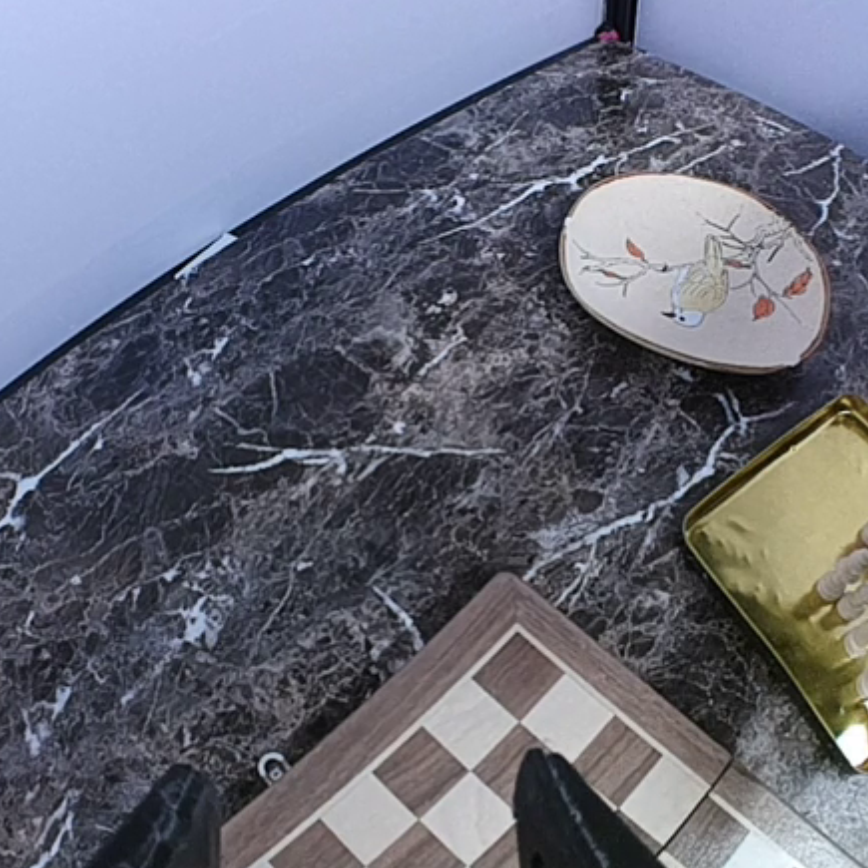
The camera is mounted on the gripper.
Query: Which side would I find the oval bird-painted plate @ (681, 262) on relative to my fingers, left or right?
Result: Right.
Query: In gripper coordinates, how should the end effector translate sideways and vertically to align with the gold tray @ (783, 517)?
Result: 23.7cm right and 9.1cm down.
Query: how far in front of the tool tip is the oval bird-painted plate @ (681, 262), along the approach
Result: 38.4cm.
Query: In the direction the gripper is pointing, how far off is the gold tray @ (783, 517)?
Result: 22.0cm.
